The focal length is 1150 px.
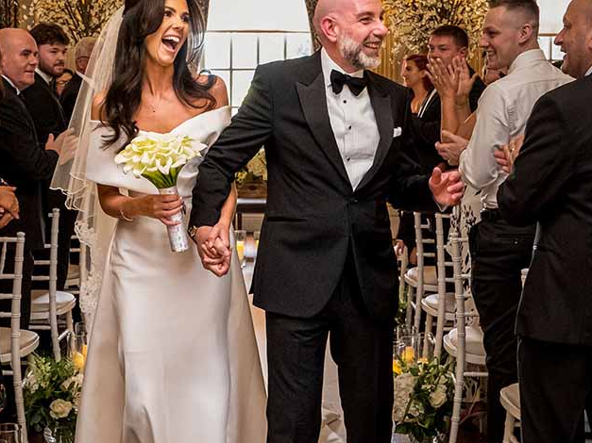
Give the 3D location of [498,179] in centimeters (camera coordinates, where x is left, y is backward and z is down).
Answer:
(-89, -511, -19)

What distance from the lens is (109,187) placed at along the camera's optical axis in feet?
14.0

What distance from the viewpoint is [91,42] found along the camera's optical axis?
756 centimetres

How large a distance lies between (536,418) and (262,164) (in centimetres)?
739

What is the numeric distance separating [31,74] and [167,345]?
9.74 ft

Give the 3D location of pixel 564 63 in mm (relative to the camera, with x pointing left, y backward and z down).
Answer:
(-949, -4112, -561)

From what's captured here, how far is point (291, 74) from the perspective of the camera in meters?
3.91

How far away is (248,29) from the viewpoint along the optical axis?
13137 mm

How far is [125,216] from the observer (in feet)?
13.5

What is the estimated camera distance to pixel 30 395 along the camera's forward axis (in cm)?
562

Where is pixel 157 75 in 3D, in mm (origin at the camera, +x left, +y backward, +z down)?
(519, -4278, -546)

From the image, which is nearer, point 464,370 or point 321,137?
point 321,137

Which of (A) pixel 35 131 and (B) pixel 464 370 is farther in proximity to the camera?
(A) pixel 35 131

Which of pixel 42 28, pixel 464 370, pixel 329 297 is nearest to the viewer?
pixel 329 297

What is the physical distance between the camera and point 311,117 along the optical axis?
3.82 metres

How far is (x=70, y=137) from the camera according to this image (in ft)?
16.6

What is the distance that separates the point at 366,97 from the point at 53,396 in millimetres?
2566

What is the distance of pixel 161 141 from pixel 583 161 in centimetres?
139

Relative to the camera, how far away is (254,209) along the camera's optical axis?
396 inches

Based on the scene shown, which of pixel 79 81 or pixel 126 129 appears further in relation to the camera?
pixel 79 81

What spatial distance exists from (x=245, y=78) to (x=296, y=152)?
9441 millimetres

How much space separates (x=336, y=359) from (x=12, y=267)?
2.77 meters

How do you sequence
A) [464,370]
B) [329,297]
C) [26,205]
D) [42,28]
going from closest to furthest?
1. [329,297]
2. [464,370]
3. [26,205]
4. [42,28]
